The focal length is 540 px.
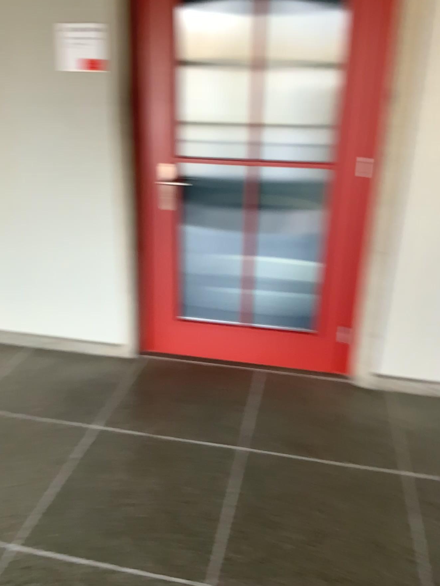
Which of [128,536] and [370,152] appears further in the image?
[370,152]

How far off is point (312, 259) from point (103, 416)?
1.89 meters

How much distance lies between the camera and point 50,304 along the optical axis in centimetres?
308

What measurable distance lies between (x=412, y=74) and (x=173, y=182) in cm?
122

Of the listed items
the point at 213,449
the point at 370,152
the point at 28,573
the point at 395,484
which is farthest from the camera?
the point at 370,152

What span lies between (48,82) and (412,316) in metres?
2.13

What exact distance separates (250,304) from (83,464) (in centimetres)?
180

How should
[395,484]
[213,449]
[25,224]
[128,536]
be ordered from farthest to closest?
[25,224] → [213,449] → [395,484] → [128,536]

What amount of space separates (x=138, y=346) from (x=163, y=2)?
176 centimetres

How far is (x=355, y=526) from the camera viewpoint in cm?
193

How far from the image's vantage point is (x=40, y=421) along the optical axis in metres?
2.44

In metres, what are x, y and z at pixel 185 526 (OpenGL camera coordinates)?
(-0.12, -0.82, -1.90)

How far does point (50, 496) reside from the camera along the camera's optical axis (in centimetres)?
201

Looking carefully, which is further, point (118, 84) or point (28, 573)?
point (118, 84)

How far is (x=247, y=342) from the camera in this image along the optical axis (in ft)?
9.67

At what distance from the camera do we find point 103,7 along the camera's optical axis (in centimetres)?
244

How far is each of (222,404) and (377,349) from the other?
84cm

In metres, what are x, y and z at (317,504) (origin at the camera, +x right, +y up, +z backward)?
(0.37, -0.79, -2.03)

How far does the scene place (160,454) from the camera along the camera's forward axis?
2256mm

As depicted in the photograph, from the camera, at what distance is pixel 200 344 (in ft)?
9.87

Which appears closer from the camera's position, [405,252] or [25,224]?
[405,252]

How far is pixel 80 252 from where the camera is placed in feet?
9.57

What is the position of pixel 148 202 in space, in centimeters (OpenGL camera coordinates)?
(-37, 47, -278)
